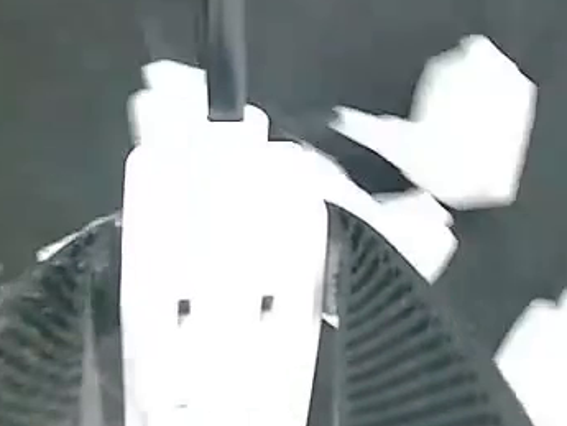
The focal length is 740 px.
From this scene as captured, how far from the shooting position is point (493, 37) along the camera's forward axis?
0.29 m

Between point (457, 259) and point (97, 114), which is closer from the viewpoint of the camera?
point (97, 114)

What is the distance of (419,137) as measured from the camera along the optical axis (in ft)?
0.90

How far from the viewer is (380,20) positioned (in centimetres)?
27.1

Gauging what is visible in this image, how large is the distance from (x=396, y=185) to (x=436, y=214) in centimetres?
1.8

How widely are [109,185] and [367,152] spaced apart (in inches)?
3.75

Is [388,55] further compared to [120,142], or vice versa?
[388,55]

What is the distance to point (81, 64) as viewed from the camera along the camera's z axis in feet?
0.77

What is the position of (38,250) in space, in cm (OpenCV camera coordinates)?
(-7.9, 1.2, 24.0)

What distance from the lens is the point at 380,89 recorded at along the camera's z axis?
276 mm

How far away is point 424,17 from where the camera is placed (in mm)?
278

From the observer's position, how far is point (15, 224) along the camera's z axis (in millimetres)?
236

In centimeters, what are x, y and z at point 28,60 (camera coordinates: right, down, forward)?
(-8.0, -4.8, 23.0)

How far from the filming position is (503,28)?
29.1cm

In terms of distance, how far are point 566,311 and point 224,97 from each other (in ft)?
0.77

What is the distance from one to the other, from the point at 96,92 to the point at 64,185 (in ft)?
0.10

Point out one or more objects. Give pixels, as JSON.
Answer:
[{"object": "white plastic two-prong plug", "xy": [219, 379]}]
